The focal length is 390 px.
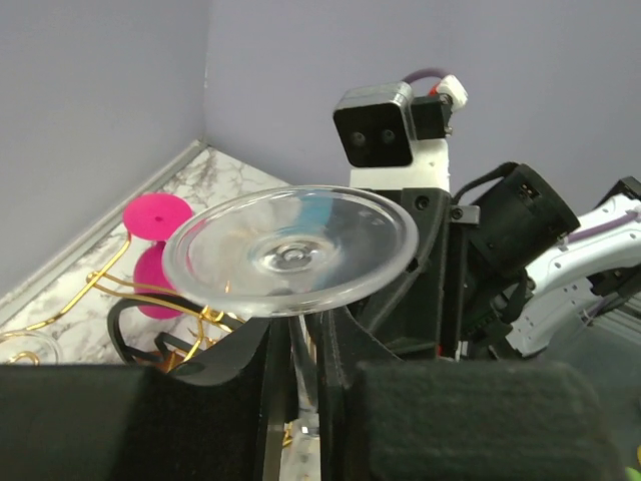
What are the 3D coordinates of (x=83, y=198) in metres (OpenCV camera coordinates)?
(-0.425, -0.083, 0.687)

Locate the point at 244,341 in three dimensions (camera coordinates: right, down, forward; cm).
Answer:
(-1.8, 2.2, 9.1)

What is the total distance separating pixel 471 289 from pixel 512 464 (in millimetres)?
279

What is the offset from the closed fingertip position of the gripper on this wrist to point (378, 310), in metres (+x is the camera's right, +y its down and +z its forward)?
(0.030, 0.008, 0.015)

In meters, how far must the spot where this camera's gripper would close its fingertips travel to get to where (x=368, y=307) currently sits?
0.031

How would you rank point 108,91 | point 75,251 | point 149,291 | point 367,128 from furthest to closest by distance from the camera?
point 75,251, point 108,91, point 149,291, point 367,128

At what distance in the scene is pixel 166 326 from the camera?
2.116 ft

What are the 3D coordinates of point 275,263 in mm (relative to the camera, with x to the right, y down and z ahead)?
(-13, 5, 108)

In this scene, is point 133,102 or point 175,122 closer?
point 133,102

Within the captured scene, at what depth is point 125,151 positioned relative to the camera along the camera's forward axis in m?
0.742

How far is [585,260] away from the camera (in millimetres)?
354

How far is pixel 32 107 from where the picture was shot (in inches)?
20.29

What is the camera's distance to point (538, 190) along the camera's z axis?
25.3 centimetres

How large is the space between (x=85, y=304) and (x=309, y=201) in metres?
0.633

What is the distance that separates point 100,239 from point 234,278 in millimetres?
733

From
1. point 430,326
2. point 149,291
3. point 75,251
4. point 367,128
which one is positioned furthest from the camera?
point 75,251

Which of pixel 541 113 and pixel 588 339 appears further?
pixel 588 339

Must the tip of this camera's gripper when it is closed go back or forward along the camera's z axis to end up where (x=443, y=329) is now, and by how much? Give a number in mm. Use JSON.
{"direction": "forward", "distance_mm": 59}

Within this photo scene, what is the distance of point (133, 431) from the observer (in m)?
0.033

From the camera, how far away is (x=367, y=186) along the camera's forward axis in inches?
9.19

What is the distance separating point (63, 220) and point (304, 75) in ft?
1.748

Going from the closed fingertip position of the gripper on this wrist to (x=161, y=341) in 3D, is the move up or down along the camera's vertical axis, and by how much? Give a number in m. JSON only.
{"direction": "down", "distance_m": 0.087}

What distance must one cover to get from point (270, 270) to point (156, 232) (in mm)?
374

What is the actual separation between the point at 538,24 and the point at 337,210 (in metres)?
0.686

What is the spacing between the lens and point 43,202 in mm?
605

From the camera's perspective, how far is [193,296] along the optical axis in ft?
0.284

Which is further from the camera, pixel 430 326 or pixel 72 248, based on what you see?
pixel 72 248
